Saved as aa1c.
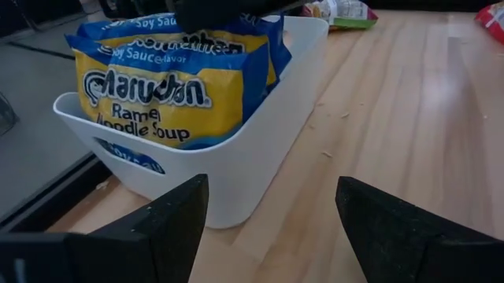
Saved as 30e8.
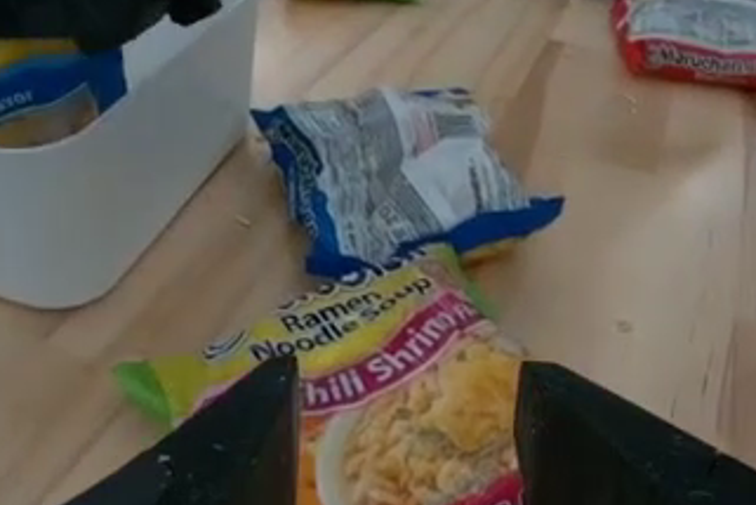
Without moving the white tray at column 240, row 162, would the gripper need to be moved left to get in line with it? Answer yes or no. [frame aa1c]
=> yes
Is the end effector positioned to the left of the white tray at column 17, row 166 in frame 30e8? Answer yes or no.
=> no
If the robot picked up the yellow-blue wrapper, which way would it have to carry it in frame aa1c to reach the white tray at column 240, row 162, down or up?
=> down
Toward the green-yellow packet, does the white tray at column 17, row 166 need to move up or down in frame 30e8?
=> down
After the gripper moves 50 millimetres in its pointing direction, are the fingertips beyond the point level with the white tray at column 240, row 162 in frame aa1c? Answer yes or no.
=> yes
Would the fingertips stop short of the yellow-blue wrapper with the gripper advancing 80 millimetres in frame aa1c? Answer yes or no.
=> no
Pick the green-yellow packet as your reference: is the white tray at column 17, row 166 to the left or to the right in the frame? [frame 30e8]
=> left
